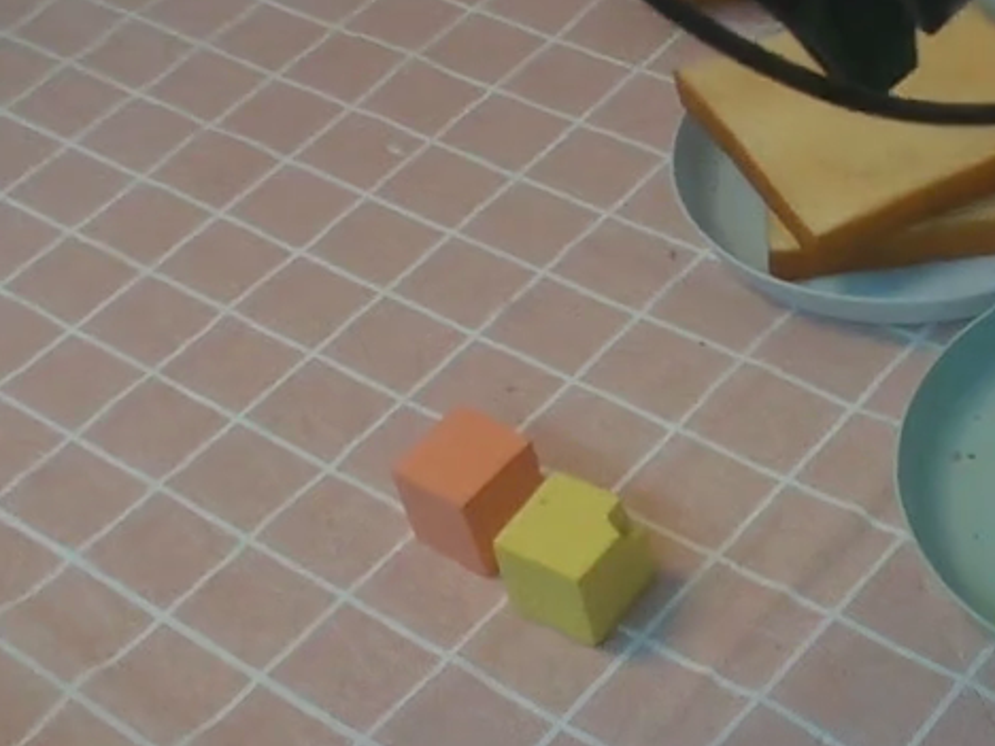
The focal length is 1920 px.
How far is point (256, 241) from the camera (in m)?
0.788
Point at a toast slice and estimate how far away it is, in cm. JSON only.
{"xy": [851, 171], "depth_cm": 69.6}
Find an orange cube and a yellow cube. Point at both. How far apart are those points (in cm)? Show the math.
Orange cube: at (464, 475), depth ≈ 63.0 cm
Yellow cube: at (577, 570), depth ≈ 59.7 cm
Gap across the image ≈ 4.9 cm
Depth gap = 63.0 - 59.7 = 3.3 cm
Distance = √(gap across the image² + depth gap²) = √(4.9² + 3.3²) = 5.9 cm
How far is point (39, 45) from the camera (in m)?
0.917
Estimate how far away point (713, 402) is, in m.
0.682
